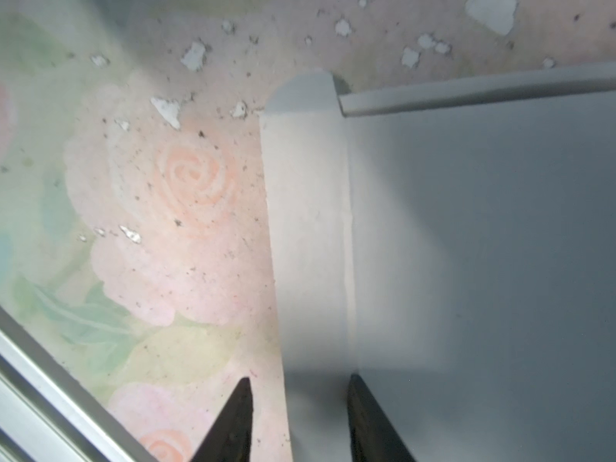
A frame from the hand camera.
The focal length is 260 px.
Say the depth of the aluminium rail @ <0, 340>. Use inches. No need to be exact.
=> 5 in
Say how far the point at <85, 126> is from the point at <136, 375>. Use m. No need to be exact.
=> 0.11 m
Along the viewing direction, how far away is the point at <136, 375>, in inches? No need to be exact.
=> 5 in
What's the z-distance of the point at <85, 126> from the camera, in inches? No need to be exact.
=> 4 in
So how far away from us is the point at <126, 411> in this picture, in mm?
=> 124 mm
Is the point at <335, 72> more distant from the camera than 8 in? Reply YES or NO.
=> NO
